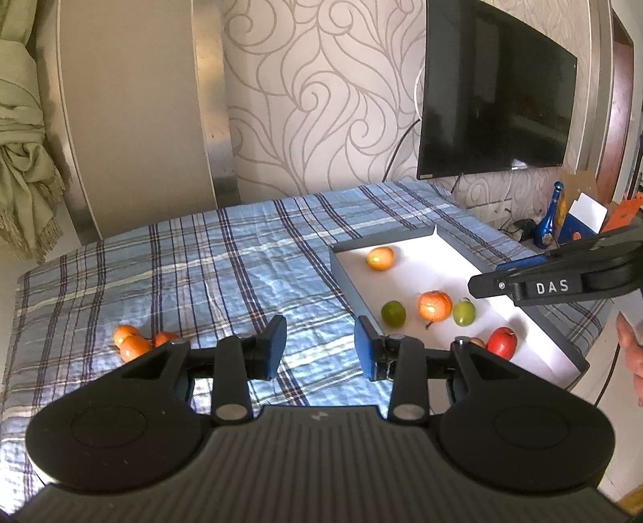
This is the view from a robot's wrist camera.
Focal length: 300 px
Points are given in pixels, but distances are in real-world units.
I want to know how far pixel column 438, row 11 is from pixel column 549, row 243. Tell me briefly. Somewhere around 108.6 centimetres.
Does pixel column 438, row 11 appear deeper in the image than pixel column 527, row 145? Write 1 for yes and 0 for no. 0
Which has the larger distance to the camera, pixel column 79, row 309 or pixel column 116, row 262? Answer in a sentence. Pixel column 116, row 262 is further.
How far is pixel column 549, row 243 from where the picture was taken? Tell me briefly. Somewhere near 107.2 centimetres.
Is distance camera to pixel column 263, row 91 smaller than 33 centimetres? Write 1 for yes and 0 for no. 0
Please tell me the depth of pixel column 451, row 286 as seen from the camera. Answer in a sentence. I'd estimate 37.1 centimetres.
